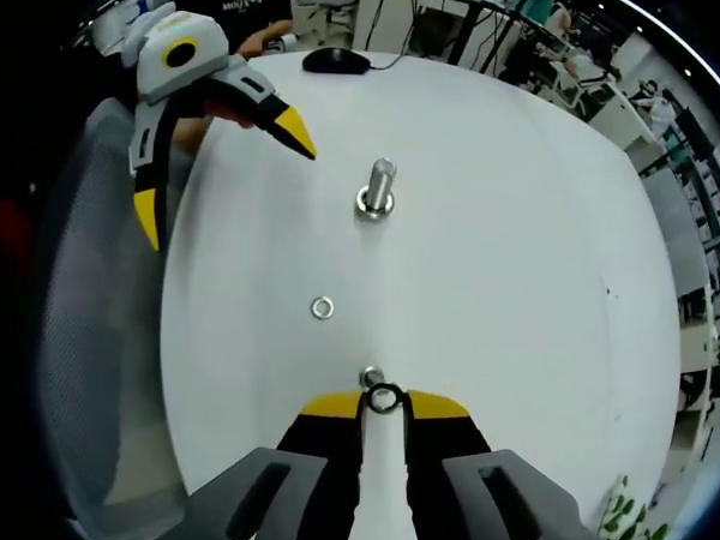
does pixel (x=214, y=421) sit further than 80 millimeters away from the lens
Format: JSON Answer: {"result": true}
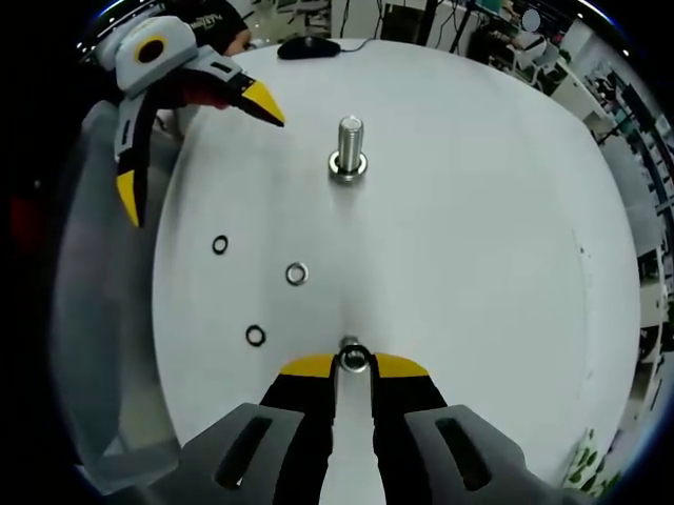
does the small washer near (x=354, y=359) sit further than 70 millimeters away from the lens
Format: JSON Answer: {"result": true}
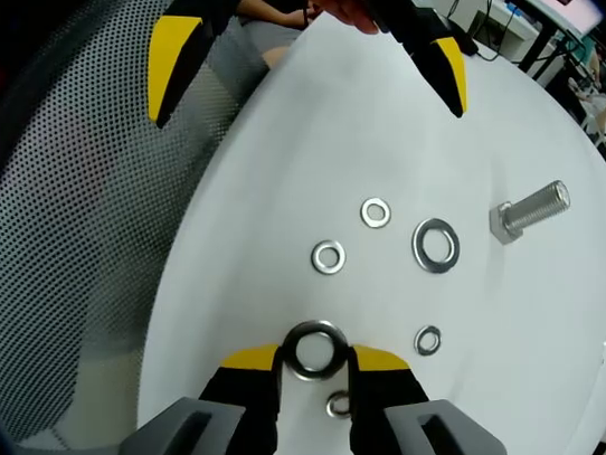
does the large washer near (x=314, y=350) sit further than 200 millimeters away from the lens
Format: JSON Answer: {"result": false}
